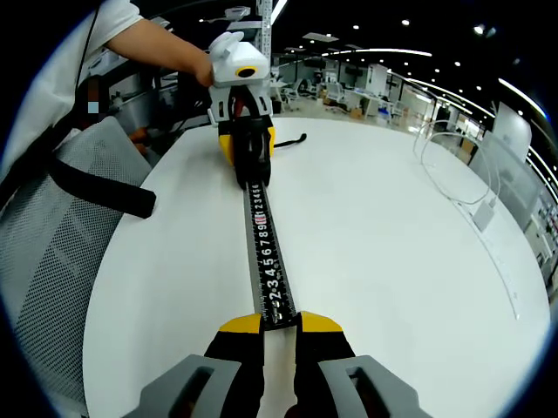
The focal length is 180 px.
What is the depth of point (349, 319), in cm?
12.3
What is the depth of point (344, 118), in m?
3.266
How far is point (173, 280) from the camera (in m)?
0.139
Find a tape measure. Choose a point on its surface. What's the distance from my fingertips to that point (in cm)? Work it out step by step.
Where the fingertips would meet: at (287, 305), depth ~ 12.5 cm
Tape measure: at (277, 309), depth ~ 11.5 cm
Ahead = object depth - fingertip depth = 11.5 - 12.5 = -1.0 cm
Right of the fingertips ~ -0.7 cm
Down from the fingertips ~ -0.2 cm
Straight-line distance = sqrt(ahead**2 + right**2 + down**2) = sqrt((-1.0)**2 + (-0.7)**2 + (-0.2)**2) = 1.2 cm
